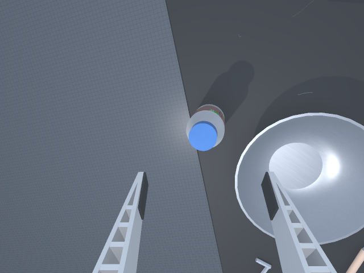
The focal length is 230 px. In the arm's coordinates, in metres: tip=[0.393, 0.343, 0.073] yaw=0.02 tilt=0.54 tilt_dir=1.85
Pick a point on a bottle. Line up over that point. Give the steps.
Bottle: pixel (206, 127)
Spot straight below the gripper: (213, 134)
Gap right in the picture ≈ -0.007 m
Gap up in the picture ≈ 0.006 m
Picture right, in the arm's axes = (cos(yaw), sin(yaw)) = (cos(0.02), sin(0.02)) = (1.000, 0.020)
Picture up, in the arm's axes = (-sin(yaw), cos(yaw)) = (-0.020, 1.000)
Move = gap right * picture right + gap up * picture up = -0.007 * (1.000, 0.020) + 0.006 * (-0.020, 1.000) = (-0.007, 0.006) m
Goal = tip + move = (0.393, 0.343) + (-0.007, 0.006) = (0.386, 0.349) m
Length of the move = sqrt((-0.007)^2 + 0.006^2) = 0.009 m
Lined up before the move (within 0.02 m)? 0.009 < 0.02, so yes
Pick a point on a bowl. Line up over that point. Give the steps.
Bowl: pixel (307, 173)
Spot straight below the gripper: (213, 134)
Gap right in the picture ≈ 0.130 m
Gap up in the picture ≈ -0.077 m
Picture right, in the arm's axes = (cos(yaw), sin(yaw)) = (cos(0.02), sin(0.02)) = (1.000, 0.020)
Picture up, in the arm's axes = (-sin(yaw), cos(yaw)) = (-0.020, 1.000)
Move = gap right * picture right + gap up * picture up = 0.130 * (1.000, 0.020) + (-0.077) * (-0.020, 1.000) = (0.132, -0.074) m
Goal = tip + move = (0.393, 0.343) + (0.132, -0.074) = (0.525, 0.269) m
Length of the move = sqrt(0.132^2 + (-0.074)^2) = 0.151 m
Lined up before the move (within 0.02 m)? 0.151 >= 0.02, so no
